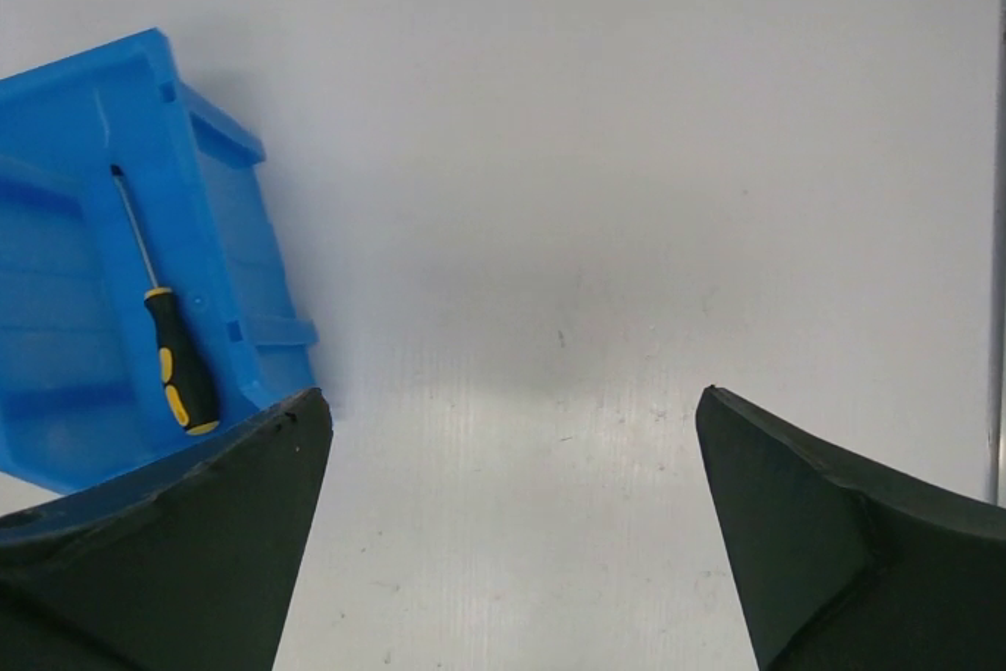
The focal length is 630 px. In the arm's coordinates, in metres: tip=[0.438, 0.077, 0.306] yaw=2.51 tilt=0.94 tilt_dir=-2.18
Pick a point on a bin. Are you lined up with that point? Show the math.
Bin: pixel (30, 289)
Spot straight below the gripper: (533, 372)
Error right in the image ≈ -0.305 m
Error up in the image ≈ 0.051 m
Image right, in the arm's axes = (cos(yaw), sin(yaw)) = (cos(2.51), sin(2.51)) = (-0.807, 0.590)
Image up, in the arm's axes = (-sin(yaw), cos(yaw)) = (-0.590, -0.807)
Move = error right × image right + error up × image up = -0.305 × (-0.807, 0.590) + 0.051 × (-0.590, -0.807) = (0.216, -0.221) m
New position = tip + move = (0.438, 0.077) + (0.216, -0.221) = (0.654, -0.144) m
Length of the move = √(0.216² + (-0.221)²) = 0.309 m
Lined up (within 0.02 m)? 0.309 ≥ 0.02, so no
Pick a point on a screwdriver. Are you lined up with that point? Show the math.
Screwdriver: pixel (176, 370)
Spot straight below the gripper: (533, 372)
Error right in the image ≈ -0.235 m
Error up in the image ≈ 0.001 m
Image right, in the arm's axes = (cos(yaw), sin(yaw)) = (cos(2.51), sin(2.51)) = (-0.807, 0.590)
Image up, in the arm's axes = (-sin(yaw), cos(yaw)) = (-0.590, -0.807)
Move = error right × image right + error up × image up = -0.235 × (-0.807, 0.590) + 0.001 × (-0.590, -0.807) = (0.189, -0.139) m
New position = tip + move = (0.438, 0.077) + (0.189, -0.139) = (0.627, -0.062) m
Length of the move = √(0.189² + (-0.139)²) = 0.235 m
Lined up (within 0.02 m)? 0.235 ≥ 0.02, so no
